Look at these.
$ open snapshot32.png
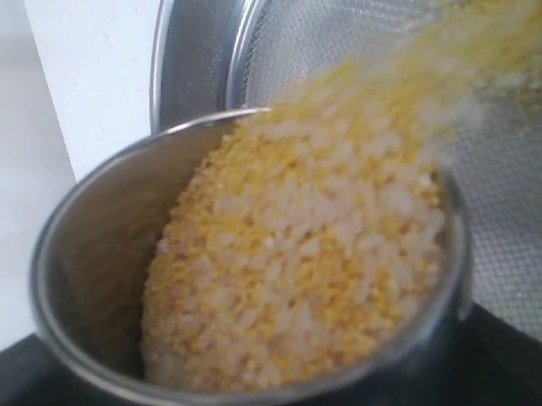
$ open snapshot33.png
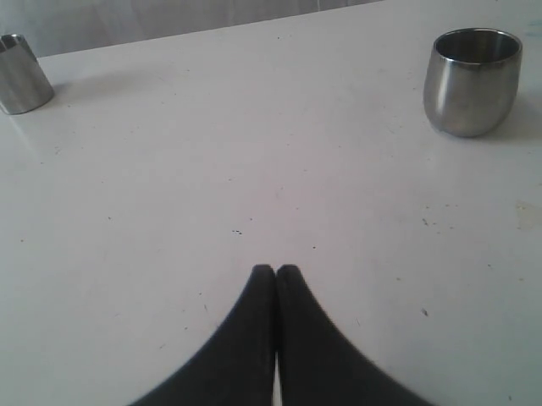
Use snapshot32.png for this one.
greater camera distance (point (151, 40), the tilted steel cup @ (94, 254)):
point (151, 40)
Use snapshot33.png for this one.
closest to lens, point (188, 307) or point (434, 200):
point (188, 307)
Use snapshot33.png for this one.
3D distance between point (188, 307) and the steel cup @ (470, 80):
274 mm
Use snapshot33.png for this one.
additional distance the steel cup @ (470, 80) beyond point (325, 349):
259 mm
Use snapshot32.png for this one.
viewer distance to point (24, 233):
468 mm
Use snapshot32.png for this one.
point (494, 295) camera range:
142 mm
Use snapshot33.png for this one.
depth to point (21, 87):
527 mm
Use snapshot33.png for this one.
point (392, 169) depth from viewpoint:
354 mm
